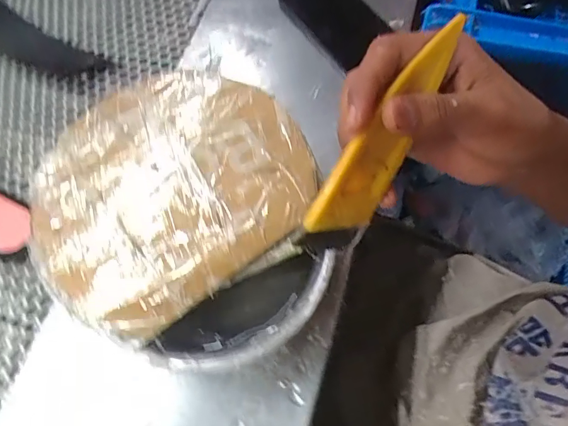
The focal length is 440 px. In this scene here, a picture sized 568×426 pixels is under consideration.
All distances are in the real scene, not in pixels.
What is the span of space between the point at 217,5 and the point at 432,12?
249 mm

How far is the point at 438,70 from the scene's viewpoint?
0.224m

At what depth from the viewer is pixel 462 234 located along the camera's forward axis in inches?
43.13

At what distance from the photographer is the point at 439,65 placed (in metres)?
0.223

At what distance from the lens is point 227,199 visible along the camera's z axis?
1.108ft

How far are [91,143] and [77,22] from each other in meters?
0.270

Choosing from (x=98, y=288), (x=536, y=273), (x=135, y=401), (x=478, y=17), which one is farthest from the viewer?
(x=536, y=273)

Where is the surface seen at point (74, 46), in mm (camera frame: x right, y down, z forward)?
(-263, -208, 549)

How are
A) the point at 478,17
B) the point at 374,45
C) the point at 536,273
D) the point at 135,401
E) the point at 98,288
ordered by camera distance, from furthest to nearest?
the point at 536,273 > the point at 478,17 > the point at 135,401 > the point at 98,288 > the point at 374,45

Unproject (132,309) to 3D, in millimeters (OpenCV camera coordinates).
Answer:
(-108, 69, 313)

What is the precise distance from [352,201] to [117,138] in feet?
0.761

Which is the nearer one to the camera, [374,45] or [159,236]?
[374,45]

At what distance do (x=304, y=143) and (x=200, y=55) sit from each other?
8.31 inches

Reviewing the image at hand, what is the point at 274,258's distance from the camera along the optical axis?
0.324 metres

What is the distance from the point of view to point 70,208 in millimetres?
346

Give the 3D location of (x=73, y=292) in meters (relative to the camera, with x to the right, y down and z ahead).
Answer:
(-0.154, 0.058, 0.321)

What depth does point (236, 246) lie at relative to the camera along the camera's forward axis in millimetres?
323

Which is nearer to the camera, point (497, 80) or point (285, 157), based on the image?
point (497, 80)

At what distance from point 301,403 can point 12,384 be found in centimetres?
25.6

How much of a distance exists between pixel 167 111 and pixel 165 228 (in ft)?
0.375

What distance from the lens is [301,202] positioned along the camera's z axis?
33.1 centimetres

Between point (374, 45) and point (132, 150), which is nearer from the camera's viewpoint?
point (374, 45)

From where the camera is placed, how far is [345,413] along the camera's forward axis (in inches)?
18.42
